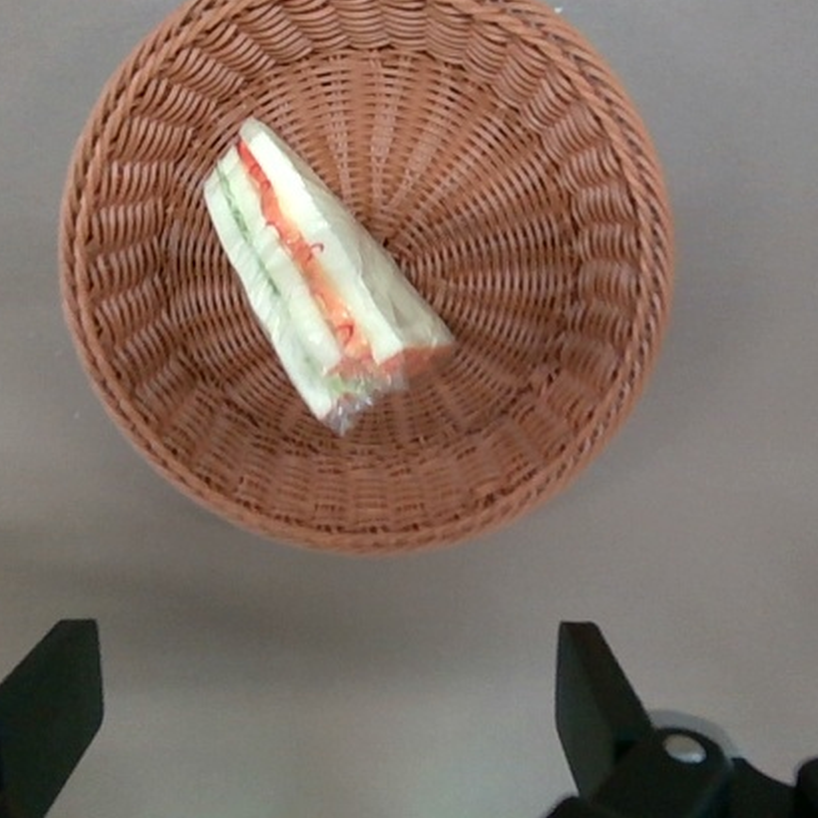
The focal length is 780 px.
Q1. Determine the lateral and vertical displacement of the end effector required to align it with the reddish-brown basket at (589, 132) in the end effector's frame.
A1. Right: 104 millimetres / up: 134 millimetres.

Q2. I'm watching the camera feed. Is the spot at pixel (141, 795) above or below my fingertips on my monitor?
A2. Below.

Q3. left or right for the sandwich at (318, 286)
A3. Left.

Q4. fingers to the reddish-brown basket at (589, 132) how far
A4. Approximately 273 millimetres.

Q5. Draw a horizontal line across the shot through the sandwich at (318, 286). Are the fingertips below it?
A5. Yes.

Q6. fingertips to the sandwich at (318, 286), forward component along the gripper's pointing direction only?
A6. Approximately 172 millimetres.

